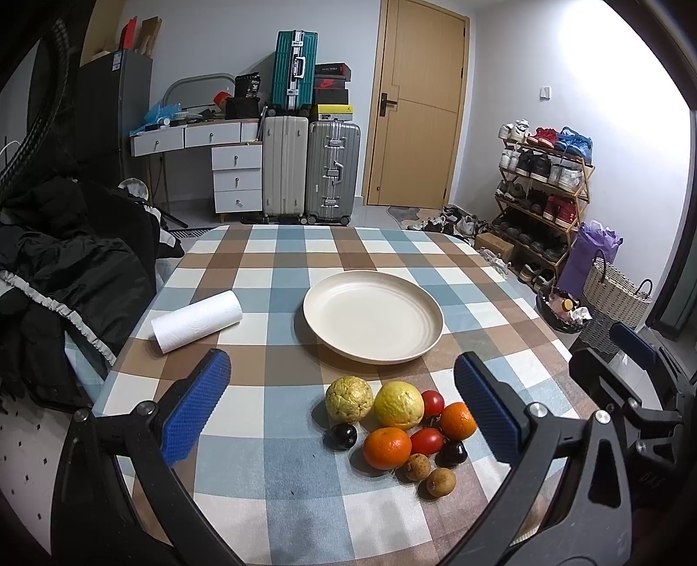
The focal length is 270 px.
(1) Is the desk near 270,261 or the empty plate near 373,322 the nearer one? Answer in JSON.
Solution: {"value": "empty plate"}
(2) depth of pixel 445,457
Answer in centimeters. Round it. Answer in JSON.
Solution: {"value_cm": 23}
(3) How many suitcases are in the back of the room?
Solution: There are three suitcases in the back of the room.
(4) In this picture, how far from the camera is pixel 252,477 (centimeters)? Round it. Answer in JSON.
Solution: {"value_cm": 21}
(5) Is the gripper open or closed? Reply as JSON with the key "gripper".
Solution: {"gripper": "open"}
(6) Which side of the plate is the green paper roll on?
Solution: The left, but the roll is white.
